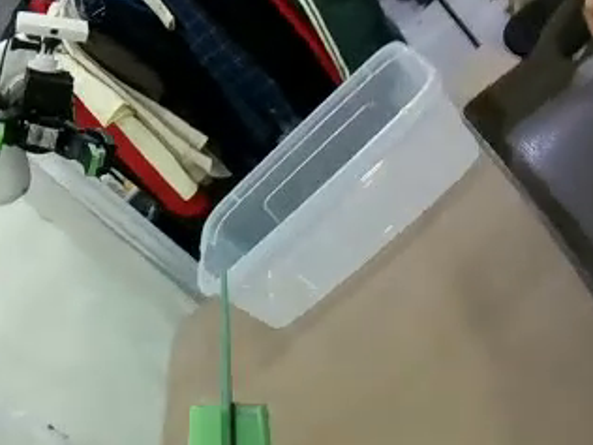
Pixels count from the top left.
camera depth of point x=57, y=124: 26in
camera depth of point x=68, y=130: 26in
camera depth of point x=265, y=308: 28in
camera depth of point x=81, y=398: 80in
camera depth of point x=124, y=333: 78in
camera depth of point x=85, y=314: 76in
